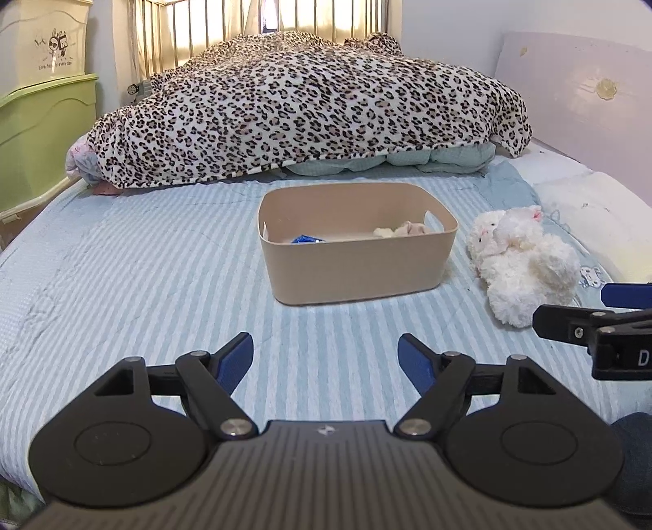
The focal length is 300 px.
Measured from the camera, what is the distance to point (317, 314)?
0.436 m

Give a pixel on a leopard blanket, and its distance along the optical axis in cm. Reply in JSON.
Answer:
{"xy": [310, 110], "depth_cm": 72.8}

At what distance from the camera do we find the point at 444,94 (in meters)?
0.728

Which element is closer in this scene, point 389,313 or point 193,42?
point 389,313

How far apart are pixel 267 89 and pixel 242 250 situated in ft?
1.549

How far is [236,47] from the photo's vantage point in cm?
123.3

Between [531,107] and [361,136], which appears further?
[531,107]

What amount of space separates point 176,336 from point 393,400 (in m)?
0.305

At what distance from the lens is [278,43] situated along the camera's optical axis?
1.166 m

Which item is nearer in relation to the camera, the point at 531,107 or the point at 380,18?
the point at 531,107

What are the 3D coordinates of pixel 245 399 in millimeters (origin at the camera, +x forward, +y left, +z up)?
(320, 95, -156)

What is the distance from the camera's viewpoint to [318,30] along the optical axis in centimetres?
156.1

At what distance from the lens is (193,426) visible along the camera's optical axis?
5.7 centimetres

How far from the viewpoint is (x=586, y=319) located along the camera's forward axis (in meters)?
0.104

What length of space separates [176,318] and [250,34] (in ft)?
6.443

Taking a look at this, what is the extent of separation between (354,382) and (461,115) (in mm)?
788

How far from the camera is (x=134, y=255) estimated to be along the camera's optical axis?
0.536 meters

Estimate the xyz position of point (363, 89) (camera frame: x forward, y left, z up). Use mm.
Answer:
(721, -98, 473)
